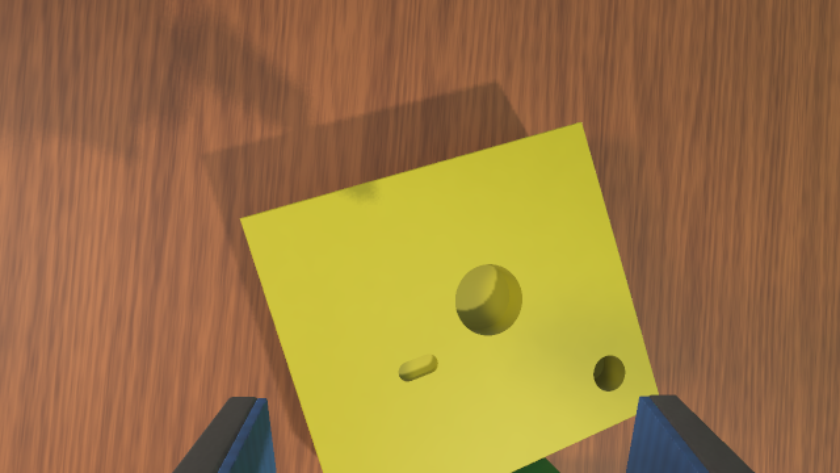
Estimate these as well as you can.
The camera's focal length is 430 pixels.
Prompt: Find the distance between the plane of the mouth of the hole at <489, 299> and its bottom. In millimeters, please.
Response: About 14 mm

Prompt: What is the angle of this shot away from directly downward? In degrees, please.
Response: About 12 degrees

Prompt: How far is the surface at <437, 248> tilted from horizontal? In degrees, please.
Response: About 0 degrees

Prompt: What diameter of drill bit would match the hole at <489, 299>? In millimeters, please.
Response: About 32 mm

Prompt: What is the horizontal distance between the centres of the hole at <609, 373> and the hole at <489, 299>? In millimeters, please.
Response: About 70 mm

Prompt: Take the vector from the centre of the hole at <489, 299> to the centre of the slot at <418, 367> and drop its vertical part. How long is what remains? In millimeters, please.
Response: About 43 mm

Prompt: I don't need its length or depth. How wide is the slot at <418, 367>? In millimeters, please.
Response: About 8 mm

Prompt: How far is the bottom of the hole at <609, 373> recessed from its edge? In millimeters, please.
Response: About 16 mm

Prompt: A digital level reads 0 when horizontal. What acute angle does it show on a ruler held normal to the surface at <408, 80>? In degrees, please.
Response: About 90 degrees

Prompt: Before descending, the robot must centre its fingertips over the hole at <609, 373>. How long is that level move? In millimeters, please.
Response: About 106 mm

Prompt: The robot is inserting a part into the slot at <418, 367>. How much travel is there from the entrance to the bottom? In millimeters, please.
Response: About 3 mm

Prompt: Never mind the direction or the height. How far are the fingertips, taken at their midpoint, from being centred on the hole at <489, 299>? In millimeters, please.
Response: About 47 mm

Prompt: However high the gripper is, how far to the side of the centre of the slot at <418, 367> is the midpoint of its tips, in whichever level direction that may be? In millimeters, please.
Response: About 17 mm

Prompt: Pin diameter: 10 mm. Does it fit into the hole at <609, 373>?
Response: Yes

